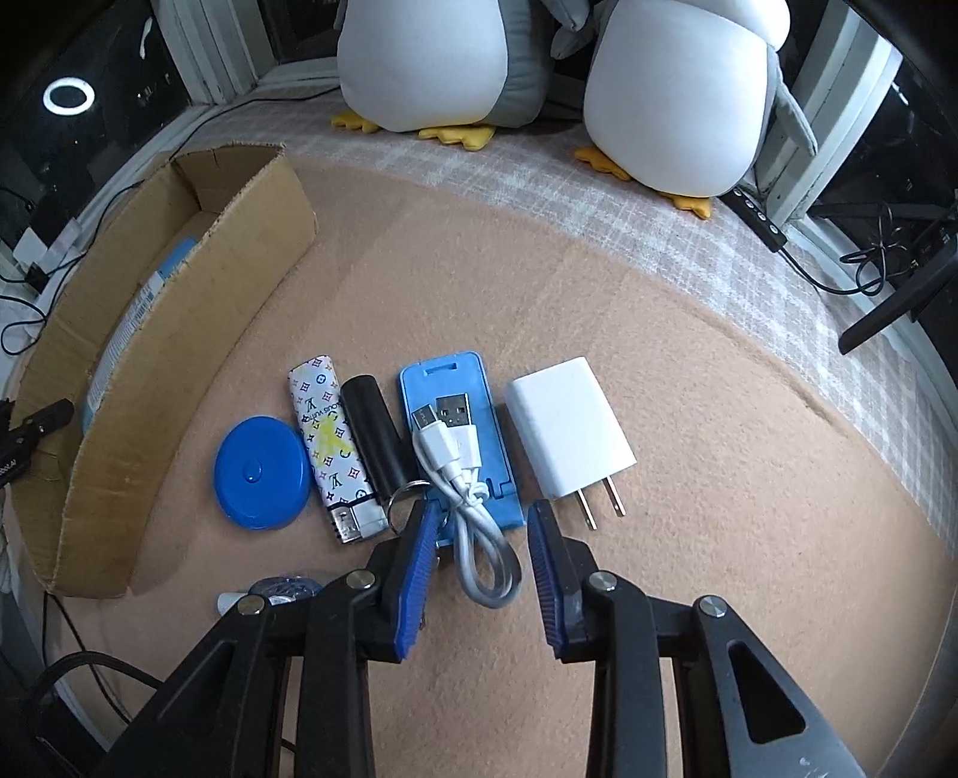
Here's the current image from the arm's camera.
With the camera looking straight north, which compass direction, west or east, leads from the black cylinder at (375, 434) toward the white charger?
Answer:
East
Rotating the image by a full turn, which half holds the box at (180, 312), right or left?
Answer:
Left
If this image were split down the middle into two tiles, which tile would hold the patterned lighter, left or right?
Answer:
Left
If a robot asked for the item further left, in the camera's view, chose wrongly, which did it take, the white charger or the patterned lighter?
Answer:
The white charger
